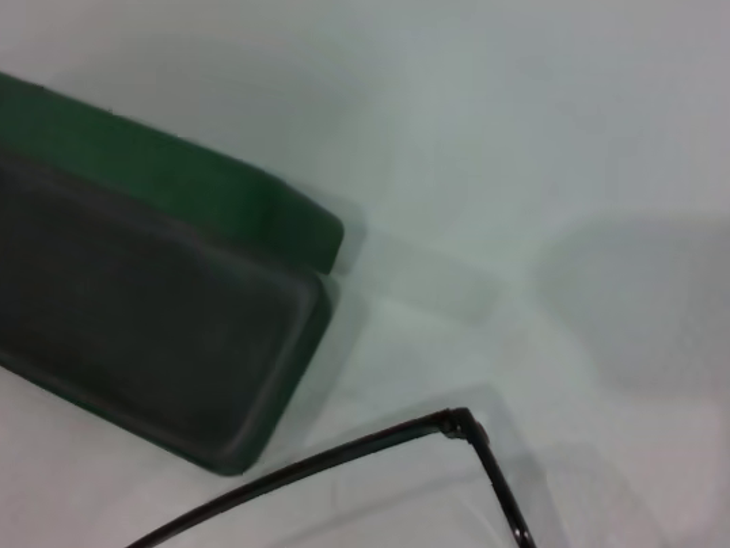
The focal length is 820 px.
In this image, the depth of point (571, 243) is roughly 0.239 m.
In this image, the depth of point (380, 232) is roughly 0.250 m.
In this image, the depth of point (240, 45) is roughly 0.285 m.
